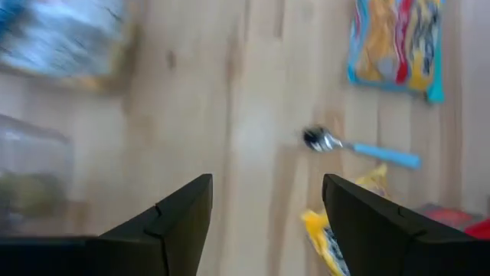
Q1. In the camera image, which side of the beef ramen packet at x=395, y=54, left or right, is the one farther from the gripper?
A1. right

Q2. To move the beef ramen packet at x=395, y=54 away from the middle of the image, do I slide it right or left?
A2. right

Q3. In a horizontally flipped, selfie-style version of this photo, is the spoon at x=322, y=142 on the right or left?
A3. left

Q4. Going from the bottom of the image toward the top, which do you get to later: the spoon at x=322, y=142 or the beef ramen packet at x=395, y=54?
A4. the beef ramen packet

